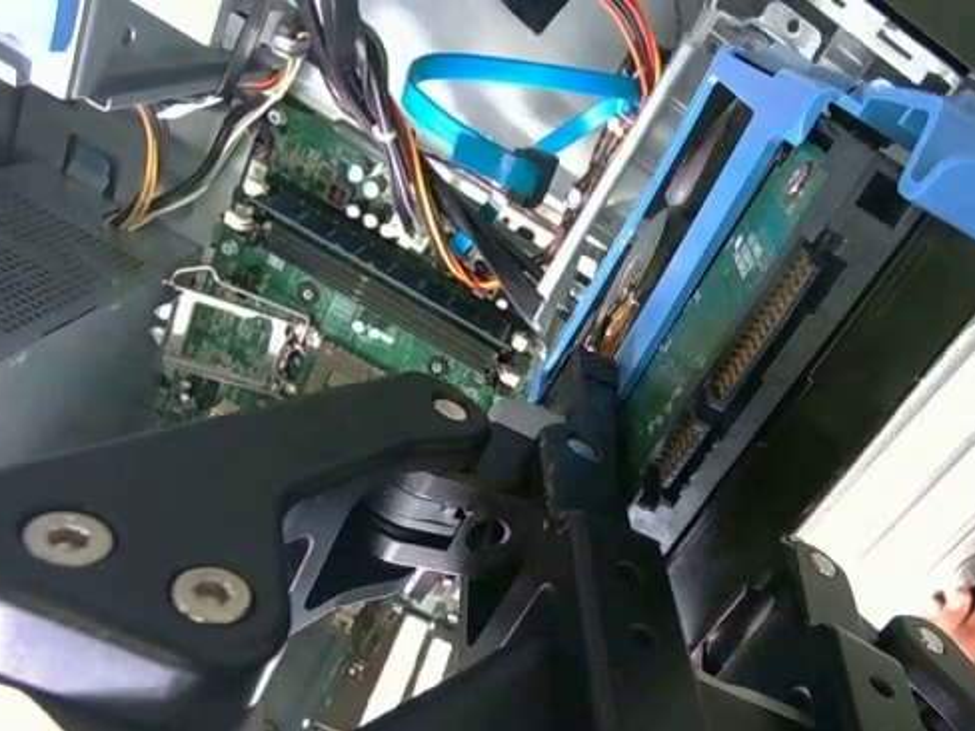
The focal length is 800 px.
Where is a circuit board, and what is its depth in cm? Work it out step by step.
Location: (712, 344)
Edge pixels: (634, 466), (824, 173)
Size in the image = √((824 − 634)² + (466 − 173)²) = 349 px
True size ≈ 5.3 cm
Depth = focal length × true size / size in the image = 800 × 5.3 / 349 = 12.1 cm
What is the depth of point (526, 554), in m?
0.109
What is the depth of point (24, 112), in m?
0.380
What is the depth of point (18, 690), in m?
0.061
